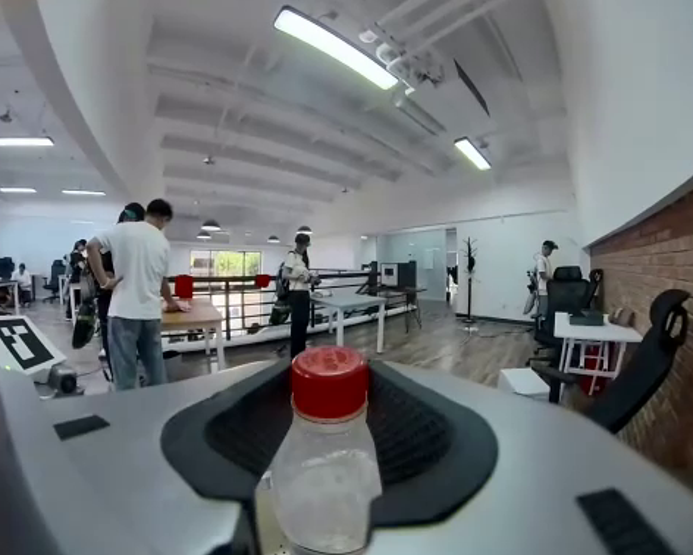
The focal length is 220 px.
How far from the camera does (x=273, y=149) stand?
4.096 metres

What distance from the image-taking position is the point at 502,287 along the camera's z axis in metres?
3.969

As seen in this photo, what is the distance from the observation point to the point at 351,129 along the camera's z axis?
3184mm

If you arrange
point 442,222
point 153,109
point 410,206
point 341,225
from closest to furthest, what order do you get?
point 153,109, point 442,222, point 410,206, point 341,225

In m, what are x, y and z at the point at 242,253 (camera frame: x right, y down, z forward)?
(-2.907, -0.644, 5.813)

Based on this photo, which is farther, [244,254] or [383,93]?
[244,254]

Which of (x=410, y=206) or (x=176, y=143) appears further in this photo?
(x=410, y=206)

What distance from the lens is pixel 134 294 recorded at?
3.576 ft

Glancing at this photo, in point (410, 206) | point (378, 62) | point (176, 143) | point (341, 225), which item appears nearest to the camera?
point (378, 62)

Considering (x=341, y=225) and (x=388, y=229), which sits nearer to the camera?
(x=388, y=229)

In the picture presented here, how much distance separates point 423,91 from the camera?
160.0 cm

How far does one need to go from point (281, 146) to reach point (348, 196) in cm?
307.0

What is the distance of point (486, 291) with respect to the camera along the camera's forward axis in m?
4.227

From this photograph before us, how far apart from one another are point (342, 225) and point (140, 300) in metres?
6.129

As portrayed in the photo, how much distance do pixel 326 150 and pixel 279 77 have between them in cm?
219.8

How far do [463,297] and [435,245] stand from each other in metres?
1.506

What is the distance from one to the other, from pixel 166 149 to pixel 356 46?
4.286 meters

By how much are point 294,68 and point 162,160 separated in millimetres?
4176

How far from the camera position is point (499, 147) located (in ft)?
10.112

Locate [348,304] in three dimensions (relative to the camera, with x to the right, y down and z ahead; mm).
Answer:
(27, 313, 2543)

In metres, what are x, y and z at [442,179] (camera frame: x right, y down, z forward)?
(2.333, -2.283, 4.787)

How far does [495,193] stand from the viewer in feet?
12.872

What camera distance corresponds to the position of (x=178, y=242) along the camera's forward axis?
5397mm
